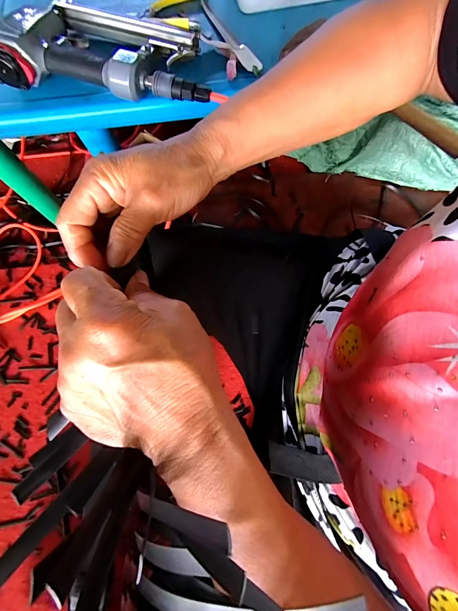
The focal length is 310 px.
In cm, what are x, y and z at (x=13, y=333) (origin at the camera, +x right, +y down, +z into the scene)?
(-57.0, 6.1, 82.3)

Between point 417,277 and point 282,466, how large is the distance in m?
0.232

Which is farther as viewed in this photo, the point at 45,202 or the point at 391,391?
the point at 45,202

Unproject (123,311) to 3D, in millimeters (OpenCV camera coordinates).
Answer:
(-51, 1, 148)

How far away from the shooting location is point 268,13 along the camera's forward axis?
41.8 cm

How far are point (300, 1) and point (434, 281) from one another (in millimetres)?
510

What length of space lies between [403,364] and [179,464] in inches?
5.63

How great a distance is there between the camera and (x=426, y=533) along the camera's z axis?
173 mm

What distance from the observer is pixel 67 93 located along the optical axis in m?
0.385

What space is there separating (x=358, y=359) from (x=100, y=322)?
18.8cm

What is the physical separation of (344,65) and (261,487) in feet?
0.855

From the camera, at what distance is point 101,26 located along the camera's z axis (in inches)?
14.91

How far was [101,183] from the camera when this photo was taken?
17.6cm

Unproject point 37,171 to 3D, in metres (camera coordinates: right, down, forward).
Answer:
(-0.629, -0.449, 0.945)

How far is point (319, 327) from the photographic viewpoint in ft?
1.128

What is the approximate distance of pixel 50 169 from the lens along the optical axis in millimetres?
945

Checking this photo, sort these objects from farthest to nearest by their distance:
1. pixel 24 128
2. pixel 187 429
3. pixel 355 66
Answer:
pixel 24 128 > pixel 355 66 > pixel 187 429

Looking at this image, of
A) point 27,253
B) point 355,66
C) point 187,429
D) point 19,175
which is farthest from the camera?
point 27,253

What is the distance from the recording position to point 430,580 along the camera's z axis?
17.2cm

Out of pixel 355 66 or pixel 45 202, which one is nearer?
pixel 355 66

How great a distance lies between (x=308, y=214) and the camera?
87.2 cm

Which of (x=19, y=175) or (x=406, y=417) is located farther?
(x=19, y=175)

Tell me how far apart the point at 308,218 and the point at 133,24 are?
0.625 metres
